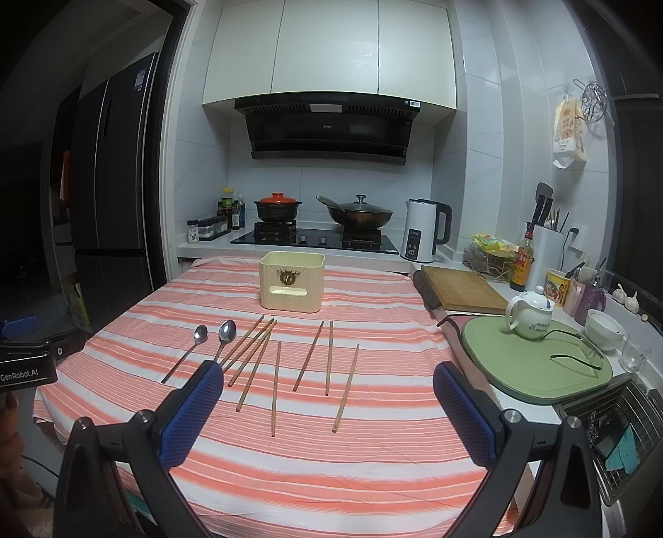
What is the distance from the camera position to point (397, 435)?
0.308m

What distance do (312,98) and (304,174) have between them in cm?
51.5

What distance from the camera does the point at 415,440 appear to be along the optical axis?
297mm

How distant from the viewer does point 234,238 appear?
116.2 centimetres

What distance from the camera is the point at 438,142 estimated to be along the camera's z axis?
3.834 ft

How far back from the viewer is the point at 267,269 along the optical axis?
61.4 centimetres

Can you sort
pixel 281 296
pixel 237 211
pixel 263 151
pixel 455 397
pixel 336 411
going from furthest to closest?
pixel 237 211
pixel 263 151
pixel 281 296
pixel 336 411
pixel 455 397

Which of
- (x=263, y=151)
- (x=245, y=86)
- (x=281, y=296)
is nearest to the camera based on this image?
(x=281, y=296)

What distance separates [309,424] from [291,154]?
54.73 inches

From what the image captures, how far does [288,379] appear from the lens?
418 millimetres

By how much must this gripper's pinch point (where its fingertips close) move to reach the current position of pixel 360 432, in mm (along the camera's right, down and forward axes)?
(47, 172, 189)

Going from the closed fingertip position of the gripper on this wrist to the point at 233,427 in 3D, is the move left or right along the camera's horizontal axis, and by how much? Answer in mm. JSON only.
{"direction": "left", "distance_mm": 134}

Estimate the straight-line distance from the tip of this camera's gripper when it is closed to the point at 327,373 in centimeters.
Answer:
32.9

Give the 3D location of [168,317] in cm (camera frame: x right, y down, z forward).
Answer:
(-41.0, 8.1, 56.3)

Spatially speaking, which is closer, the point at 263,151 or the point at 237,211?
the point at 263,151

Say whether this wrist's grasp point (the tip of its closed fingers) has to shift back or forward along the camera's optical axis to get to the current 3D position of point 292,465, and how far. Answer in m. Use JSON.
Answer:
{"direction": "forward", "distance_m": 0.129}

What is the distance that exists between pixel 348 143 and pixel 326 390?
1.234 m

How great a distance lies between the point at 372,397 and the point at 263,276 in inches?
15.44

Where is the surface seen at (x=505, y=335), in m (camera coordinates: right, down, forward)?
(0.368, 0.103, 0.426)

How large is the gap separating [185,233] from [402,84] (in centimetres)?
123.0

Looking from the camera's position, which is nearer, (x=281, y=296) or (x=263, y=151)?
(x=281, y=296)

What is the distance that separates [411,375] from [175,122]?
1.239 m

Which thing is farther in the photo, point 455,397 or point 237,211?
point 237,211

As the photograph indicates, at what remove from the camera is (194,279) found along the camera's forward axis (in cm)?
80.4

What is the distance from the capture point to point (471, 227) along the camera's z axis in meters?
0.950

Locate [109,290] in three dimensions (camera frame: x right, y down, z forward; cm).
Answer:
(-125.5, 2.7, 107.4)

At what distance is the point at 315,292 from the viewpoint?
631mm
